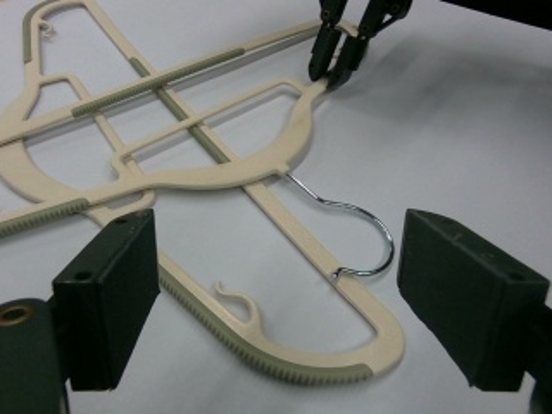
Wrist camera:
In terms of depth, which comes first from the camera: the surface at (x=326, y=88) or the surface at (x=43, y=328)?
(A) the surface at (x=43, y=328)
(B) the surface at (x=326, y=88)
Answer: A
Estimate how far the surface at (x=43, y=328) lies from the surface at (x=326, y=88) in the physical scene.
(A) 11.1 inches
(B) 49.6 inches
(C) 30.1 inches
(D) 18.2 inches
Answer: A
Give me the range from the camera to the surface at (x=461, y=326).
(A) 1.7 inches
(B) 3.1 inches
Answer: B
